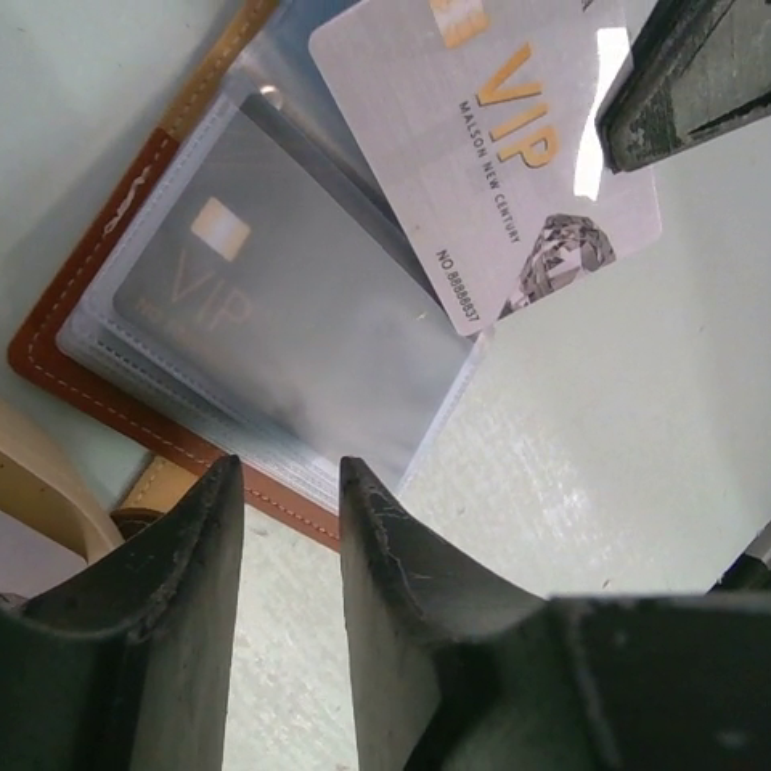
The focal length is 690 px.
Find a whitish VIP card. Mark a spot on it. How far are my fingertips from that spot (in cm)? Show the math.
Where the fingertips would meet: pixel (288, 470), depth ≈ 14.9 cm
Whitish VIP card: pixel (469, 81), depth ≈ 13.6 cm
Ahead = object depth - fingertip depth = 13.6 - 14.9 = -1.3 cm
Right of the fingertips ≈ 3.6 cm
Down from the fingertips ≈ -7.9 cm
Total distance = √(ahead² + right² + down²) = √((-1.3)² + 3.6² + (-7.9)²) = 8.8 cm
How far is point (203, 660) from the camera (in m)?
0.086
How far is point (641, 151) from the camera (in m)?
0.143
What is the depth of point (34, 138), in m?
0.134
